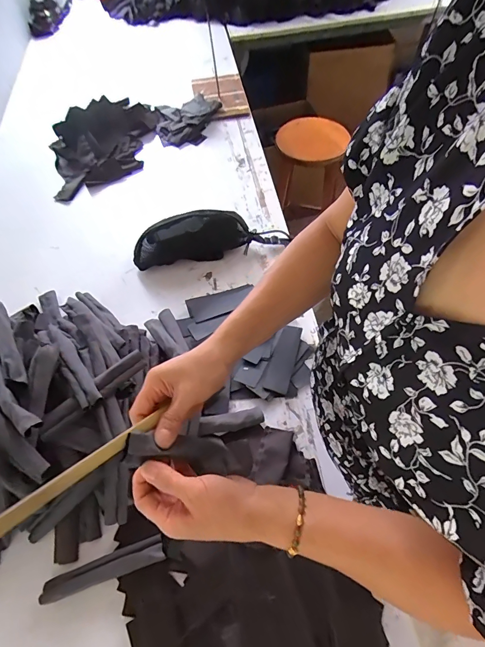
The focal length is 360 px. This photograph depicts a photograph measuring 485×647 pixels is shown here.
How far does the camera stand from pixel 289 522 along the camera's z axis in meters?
0.330

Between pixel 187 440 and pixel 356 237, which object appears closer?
pixel 356 237

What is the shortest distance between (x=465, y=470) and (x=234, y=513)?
0.193 metres

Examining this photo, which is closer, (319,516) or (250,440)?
(319,516)

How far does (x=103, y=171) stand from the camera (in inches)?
42.80

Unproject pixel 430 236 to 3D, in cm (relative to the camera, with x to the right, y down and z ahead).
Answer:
(12.6, -5.8, 24.3)

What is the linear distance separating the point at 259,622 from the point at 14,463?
0.396 meters

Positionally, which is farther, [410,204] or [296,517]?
[296,517]

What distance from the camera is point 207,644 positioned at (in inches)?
19.24

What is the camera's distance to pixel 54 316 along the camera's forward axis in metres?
0.795

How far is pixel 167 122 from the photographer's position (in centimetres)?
120.5

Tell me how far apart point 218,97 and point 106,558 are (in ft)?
4.478

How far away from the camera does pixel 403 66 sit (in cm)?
175.5

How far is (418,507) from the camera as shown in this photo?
0.266 metres

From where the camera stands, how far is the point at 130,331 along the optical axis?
73.7 centimetres

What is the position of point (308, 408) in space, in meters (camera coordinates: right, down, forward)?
(0.124, 0.160, 0.678)

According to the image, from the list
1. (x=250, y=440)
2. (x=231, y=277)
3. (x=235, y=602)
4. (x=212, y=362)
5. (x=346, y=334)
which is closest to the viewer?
(x=346, y=334)

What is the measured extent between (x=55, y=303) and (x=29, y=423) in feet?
1.423

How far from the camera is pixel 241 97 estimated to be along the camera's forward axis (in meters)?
1.290

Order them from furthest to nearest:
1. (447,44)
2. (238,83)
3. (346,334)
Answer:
(238,83) > (346,334) > (447,44)

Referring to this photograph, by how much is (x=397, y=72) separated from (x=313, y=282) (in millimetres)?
1905

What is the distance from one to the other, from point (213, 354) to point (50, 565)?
0.463 m

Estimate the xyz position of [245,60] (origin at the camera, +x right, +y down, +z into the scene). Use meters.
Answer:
(0.014, -1.274, 1.756)
